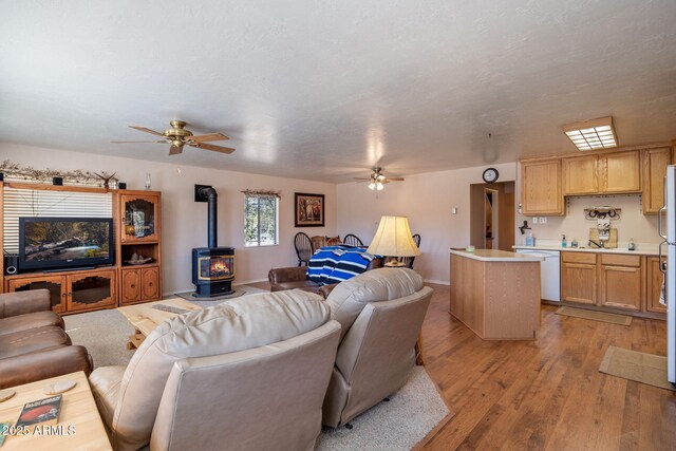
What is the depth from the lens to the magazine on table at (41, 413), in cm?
106.9
